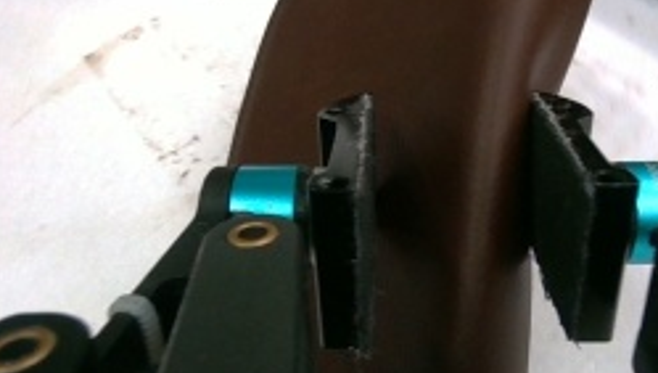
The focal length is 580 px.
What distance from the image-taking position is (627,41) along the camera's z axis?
0.18 meters

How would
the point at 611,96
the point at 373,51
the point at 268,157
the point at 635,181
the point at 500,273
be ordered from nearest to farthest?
the point at 635,181
the point at 500,273
the point at 373,51
the point at 268,157
the point at 611,96

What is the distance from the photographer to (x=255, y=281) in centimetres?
6.7

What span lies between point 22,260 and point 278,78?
96mm

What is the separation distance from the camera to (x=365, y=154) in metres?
0.09

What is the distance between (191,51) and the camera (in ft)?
0.70

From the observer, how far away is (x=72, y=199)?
0.612ft

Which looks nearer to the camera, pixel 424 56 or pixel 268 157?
pixel 424 56

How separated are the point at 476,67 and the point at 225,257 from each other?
5.5cm

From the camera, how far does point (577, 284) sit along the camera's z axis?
3.09 inches

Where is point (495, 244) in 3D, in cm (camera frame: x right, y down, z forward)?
(2.8, 1.0, 9.4)

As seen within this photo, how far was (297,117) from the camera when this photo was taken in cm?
13.2

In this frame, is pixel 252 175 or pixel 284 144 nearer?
pixel 252 175

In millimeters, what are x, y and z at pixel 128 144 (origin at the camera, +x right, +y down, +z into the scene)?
(-64, -14, 194)

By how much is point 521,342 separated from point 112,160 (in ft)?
0.47

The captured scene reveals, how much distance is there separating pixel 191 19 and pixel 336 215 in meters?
0.17

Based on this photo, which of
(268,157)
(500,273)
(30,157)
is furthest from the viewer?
(30,157)

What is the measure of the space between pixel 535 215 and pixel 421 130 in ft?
0.08

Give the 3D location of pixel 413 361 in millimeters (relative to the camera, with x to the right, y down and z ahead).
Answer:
(14, 29, 96)

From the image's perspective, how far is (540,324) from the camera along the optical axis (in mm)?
134

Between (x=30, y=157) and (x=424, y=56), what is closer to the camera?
(x=424, y=56)

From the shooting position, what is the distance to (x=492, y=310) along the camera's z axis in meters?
0.09

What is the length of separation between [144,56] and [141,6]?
1.16 inches
